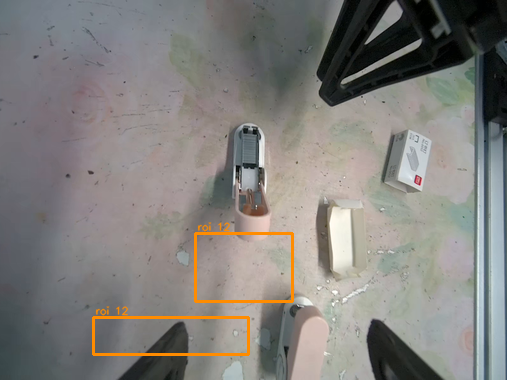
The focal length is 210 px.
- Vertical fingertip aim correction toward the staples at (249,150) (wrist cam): up
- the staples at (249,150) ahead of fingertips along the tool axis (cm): 12.4
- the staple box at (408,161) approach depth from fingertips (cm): 14.9
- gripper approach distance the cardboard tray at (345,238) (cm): 11.1
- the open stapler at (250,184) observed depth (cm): 18.0
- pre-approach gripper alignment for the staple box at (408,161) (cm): 13.6 to the right / 3.0 up
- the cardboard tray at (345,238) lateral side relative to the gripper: right
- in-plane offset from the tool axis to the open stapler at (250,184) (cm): 2.0 to the left / 2.3 up
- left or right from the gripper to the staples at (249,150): left
